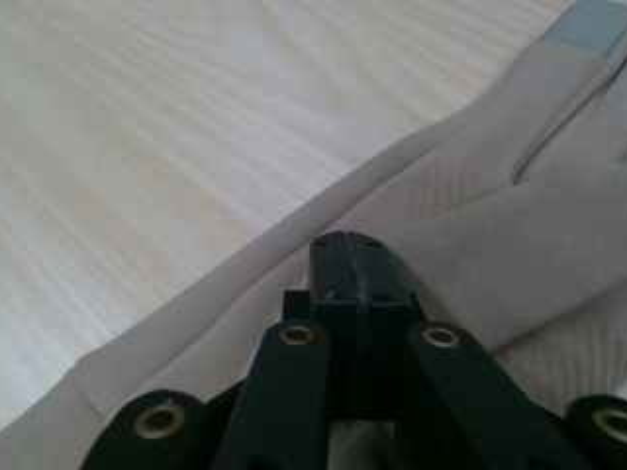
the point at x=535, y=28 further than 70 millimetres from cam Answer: Yep
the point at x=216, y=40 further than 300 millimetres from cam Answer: Nope
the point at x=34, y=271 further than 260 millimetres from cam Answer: Nope
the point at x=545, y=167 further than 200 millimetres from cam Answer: Nope
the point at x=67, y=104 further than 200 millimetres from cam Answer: Nope
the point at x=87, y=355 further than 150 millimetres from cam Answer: Nope
